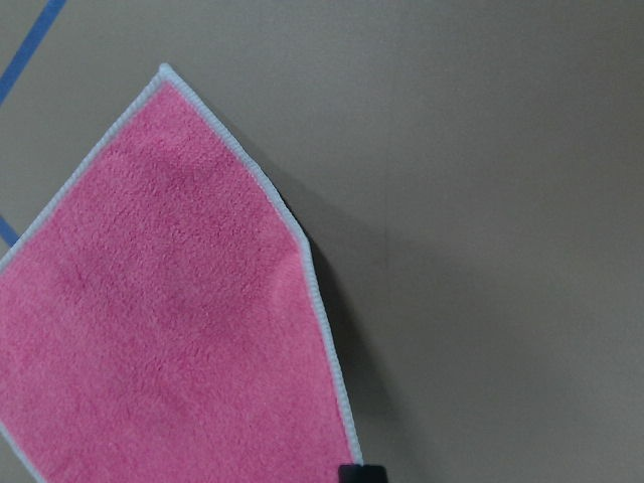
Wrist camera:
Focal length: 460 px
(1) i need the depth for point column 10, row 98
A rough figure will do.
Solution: Around 0.28 metres.
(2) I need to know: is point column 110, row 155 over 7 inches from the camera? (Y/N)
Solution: Y
